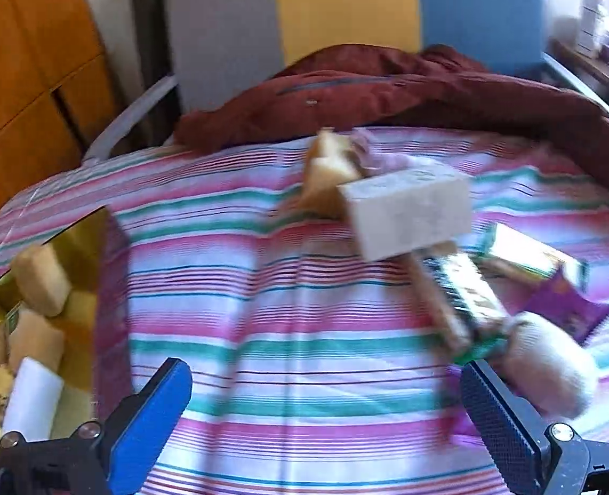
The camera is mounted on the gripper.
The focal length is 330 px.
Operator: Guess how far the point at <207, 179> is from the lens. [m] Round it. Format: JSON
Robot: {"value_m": 0.39}
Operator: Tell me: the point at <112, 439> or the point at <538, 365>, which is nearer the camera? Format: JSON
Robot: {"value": "point at <112, 439>"}
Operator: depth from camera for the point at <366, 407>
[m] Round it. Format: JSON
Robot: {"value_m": 0.19}
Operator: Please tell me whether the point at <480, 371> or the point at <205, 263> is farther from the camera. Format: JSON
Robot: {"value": "point at <205, 263>"}
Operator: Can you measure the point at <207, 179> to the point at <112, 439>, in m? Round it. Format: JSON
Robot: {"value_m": 0.36}
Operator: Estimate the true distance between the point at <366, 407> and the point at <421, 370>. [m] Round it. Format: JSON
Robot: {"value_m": 0.05}
